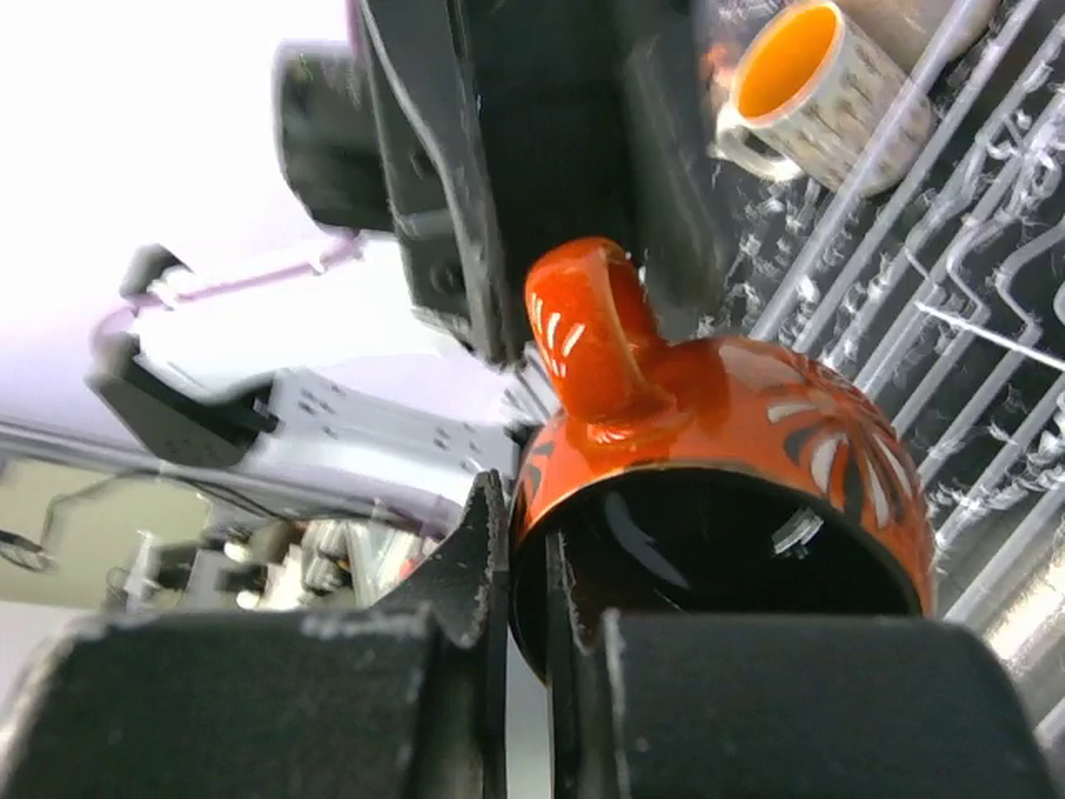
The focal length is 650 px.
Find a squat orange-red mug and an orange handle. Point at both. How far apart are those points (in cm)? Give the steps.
Squat orange-red mug: at (708, 475), depth ≈ 10.3 cm
Orange handle: at (586, 303), depth ≈ 8.8 cm
Gap in the image plane ≈ 3.2 cm
Depth gap = 10.3 − 8.8 = 1.5 cm
Total distance = √(gap in the image plane² + depth gap²) = √(3.2² + 1.5²) = 3.5 cm
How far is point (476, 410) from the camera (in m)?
0.90
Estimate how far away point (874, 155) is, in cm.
36.4
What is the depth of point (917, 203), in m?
0.46
